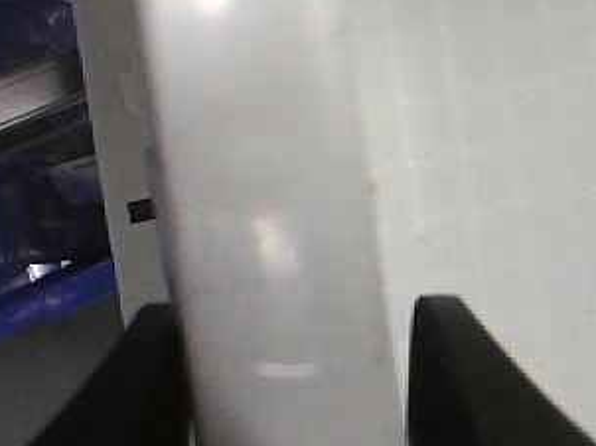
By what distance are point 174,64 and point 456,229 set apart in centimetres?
22.2

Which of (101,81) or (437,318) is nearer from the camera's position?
(437,318)

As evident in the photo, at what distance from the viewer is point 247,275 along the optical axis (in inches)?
3.35

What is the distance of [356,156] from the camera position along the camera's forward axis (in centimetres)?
8.7

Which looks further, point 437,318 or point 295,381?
point 437,318

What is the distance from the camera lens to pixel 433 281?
0.965 ft

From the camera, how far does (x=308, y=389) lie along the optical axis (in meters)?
0.08

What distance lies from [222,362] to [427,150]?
218 millimetres

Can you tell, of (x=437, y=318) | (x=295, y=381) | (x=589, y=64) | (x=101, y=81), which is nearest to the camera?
(x=295, y=381)

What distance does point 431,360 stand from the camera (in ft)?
0.35

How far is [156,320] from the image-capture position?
0.356 feet

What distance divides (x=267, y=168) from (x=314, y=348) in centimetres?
1.6

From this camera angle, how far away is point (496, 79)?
29.9 centimetres

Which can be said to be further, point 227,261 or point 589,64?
point 589,64

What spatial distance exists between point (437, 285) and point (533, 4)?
3.68 inches

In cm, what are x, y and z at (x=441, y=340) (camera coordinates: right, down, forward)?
(1.5, 1.2, 10.6)

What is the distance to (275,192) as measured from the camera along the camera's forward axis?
0.280ft

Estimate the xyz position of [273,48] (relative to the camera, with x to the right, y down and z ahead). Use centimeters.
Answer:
(-0.2, -1.5, 8.5)

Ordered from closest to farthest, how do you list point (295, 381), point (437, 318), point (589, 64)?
point (295, 381), point (437, 318), point (589, 64)

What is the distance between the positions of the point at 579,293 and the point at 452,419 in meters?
0.23

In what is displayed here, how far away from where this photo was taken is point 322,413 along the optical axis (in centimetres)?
8.4

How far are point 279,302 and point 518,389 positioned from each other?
0.089 feet

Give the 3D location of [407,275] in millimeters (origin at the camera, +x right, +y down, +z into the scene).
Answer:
(33, 15, 293)
